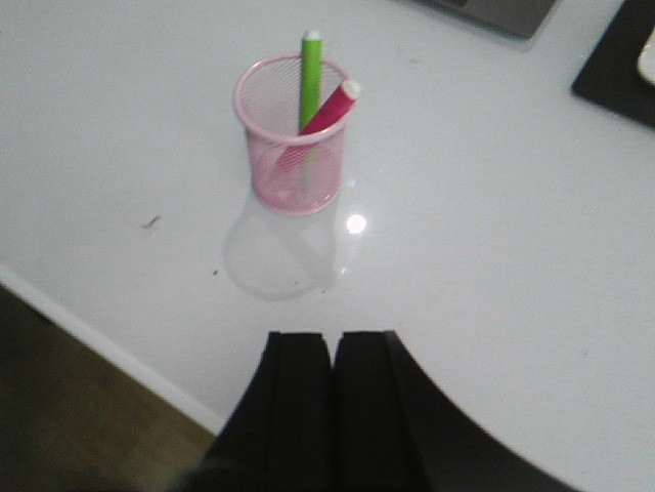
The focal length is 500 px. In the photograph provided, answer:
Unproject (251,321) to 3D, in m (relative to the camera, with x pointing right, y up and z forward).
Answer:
(-0.055, -0.066, 0.381)

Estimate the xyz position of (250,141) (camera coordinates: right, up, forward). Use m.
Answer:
(-0.055, 0.068, 0.373)

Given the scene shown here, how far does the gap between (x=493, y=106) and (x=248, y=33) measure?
27.2 centimetres

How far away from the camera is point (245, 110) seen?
0.36 metres

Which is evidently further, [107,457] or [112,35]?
[107,457]

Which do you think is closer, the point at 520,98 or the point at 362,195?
the point at 362,195

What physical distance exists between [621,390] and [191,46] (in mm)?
501

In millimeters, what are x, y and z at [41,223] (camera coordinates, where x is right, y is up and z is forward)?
(-235, 8, 422)

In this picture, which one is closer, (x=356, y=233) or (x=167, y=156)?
(x=356, y=233)

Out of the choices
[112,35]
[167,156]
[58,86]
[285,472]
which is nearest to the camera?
[285,472]

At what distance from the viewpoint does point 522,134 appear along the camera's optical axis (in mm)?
484

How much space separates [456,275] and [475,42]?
11.34 inches

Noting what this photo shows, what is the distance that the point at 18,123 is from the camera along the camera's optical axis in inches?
18.88

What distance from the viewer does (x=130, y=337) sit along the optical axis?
373 mm

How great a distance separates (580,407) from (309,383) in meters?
0.33

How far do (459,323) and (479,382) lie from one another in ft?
0.15

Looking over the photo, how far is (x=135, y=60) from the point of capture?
0.53m

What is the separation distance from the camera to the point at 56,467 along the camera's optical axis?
1.05 metres

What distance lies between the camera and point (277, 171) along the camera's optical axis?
385 mm

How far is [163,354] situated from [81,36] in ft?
1.23

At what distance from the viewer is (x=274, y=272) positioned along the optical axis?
40.3 cm

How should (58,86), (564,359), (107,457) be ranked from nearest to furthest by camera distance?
(564,359)
(58,86)
(107,457)

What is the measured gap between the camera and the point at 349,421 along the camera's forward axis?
3.48 inches
